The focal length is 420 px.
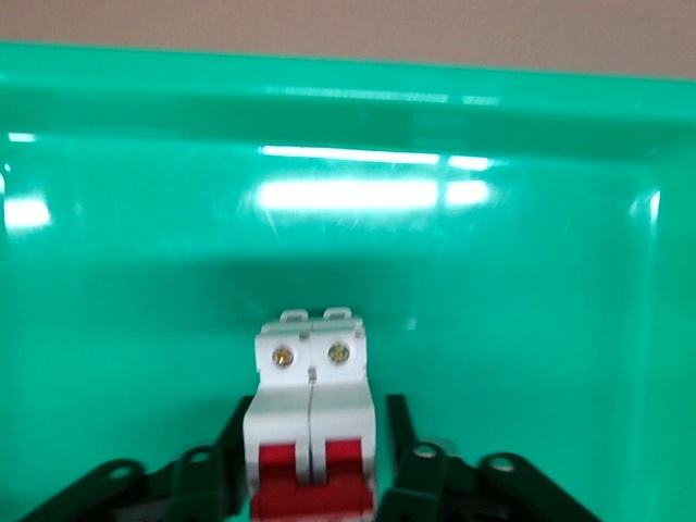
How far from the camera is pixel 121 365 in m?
0.174

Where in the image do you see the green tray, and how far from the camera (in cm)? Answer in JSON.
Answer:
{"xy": [348, 120], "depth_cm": 16.0}

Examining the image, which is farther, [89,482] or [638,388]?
[638,388]

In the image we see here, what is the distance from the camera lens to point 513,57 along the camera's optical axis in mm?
172

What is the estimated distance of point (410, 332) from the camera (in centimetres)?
17.8

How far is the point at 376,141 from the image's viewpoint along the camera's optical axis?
0.170 m

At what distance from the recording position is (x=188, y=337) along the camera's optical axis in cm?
17.5

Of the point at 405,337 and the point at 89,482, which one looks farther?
the point at 405,337

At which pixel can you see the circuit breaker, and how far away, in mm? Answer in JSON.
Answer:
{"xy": [312, 420], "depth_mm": 115}

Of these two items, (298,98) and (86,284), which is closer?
(298,98)

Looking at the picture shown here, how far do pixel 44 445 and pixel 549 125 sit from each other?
0.792ft

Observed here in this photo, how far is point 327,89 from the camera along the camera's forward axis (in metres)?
0.144

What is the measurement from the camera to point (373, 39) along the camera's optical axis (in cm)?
17.0

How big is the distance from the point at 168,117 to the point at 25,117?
0.184ft

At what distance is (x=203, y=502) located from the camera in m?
0.089

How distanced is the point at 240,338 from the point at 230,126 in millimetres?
86

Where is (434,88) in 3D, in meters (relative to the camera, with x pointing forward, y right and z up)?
(0.144, 0.029, 0.060)

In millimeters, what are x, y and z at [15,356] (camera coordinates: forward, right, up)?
(173, -139, -39)

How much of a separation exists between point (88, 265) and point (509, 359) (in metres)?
0.180
